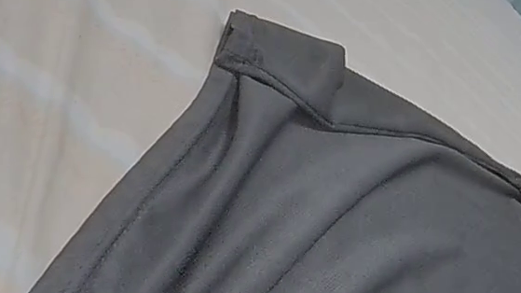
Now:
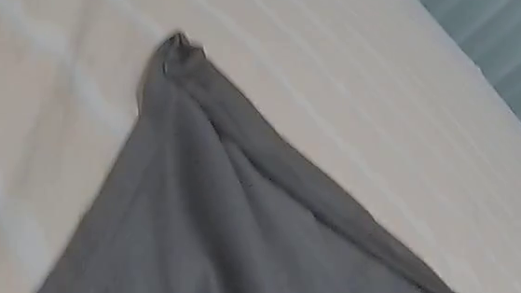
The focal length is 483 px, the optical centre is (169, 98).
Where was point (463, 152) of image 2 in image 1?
[426, 0]
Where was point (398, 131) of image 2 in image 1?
out of view
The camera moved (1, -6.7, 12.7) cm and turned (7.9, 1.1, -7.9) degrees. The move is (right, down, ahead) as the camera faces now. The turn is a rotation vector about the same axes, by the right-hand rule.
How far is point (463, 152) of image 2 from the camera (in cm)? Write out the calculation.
In image 1: (426, 0)
Lens distortion: too large to triangulate
Depth by eye ~ 53.9 cm
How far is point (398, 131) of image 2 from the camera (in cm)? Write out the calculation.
In image 1: out of view, so can't triangulate
Depth by eye ~ 43.5 cm
